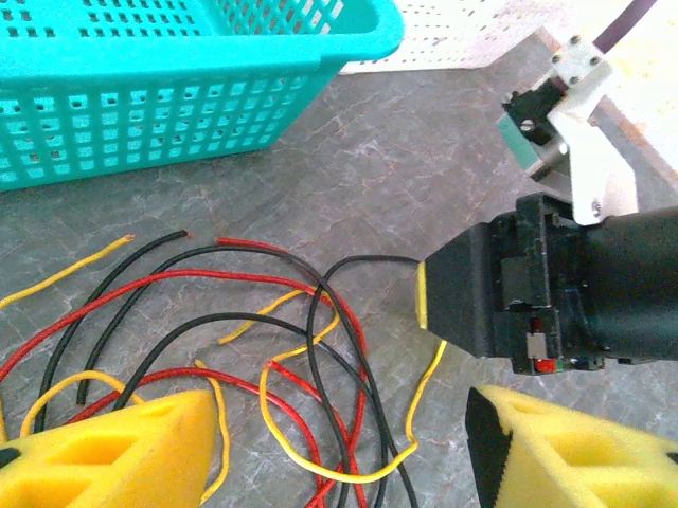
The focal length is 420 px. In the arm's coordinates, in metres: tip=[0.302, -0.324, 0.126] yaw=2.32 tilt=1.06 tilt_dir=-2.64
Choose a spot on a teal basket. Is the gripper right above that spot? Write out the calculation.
Teal basket: at (160, 95)
Spot straight below the gripper: (242, 458)
Error right in the picture ≈ -0.062 m
Error up in the picture ≈ 0.126 m
Picture right, in the arm's axes = (cos(yaw), sin(yaw)) = (cos(2.32), sin(2.32)) = (-0.681, 0.732)
Picture up, in the arm's axes = (-sin(yaw), cos(yaw)) = (-0.732, -0.681)
Move = error right × picture right + error up × picture up = -0.062 × (-0.681, 0.732) + 0.126 × (-0.732, -0.681) = (-0.050, -0.131) m
New position = tip + move = (0.302, -0.324) + (-0.050, -0.131) = (0.252, -0.455) m
Distance to move = √((-0.050)² + (-0.131)²) = 0.140 m
Lined up (within 0.02 m)? 0.140 ≥ 0.02, so no
